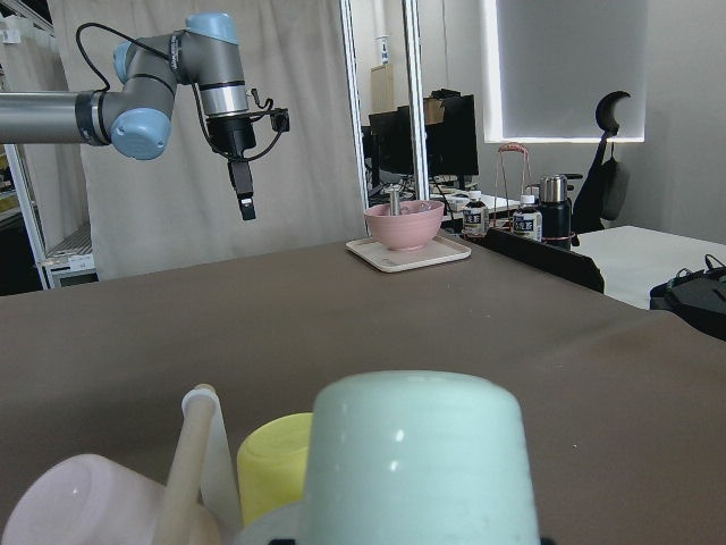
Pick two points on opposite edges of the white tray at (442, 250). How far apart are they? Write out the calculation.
Actual size ≈ 25.3 cm
Edges: (359, 255), (470, 251)
Size in pixels = √((470 - 359)² + (255 - 251)²) = 111 px
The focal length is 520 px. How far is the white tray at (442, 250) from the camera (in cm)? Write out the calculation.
Depth = focal length · actual size / size in pixels = 520 · 25.3 / 111 = 118.5 cm
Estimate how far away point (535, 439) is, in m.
0.509
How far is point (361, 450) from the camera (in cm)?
10.8
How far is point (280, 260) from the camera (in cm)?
130.7
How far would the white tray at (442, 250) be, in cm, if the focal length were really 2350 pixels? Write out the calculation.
Depth = focal length · actual size / size in pixels = 2350 · 25.3 / 111 = 535.6 cm
